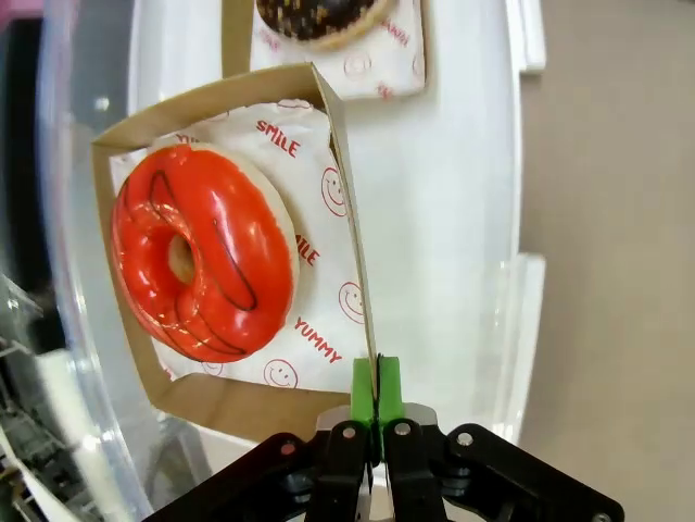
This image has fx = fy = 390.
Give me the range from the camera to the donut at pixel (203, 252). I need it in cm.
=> roughly 12.8 centimetres
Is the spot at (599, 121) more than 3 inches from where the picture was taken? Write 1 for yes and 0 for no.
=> 1
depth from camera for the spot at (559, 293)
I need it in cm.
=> roughly 21.7 centimetres
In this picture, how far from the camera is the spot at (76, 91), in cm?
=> roughly 23.3 centimetres
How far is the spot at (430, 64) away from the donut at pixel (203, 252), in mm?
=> roughly 170 millimetres
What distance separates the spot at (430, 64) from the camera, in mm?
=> roughly 207 millimetres
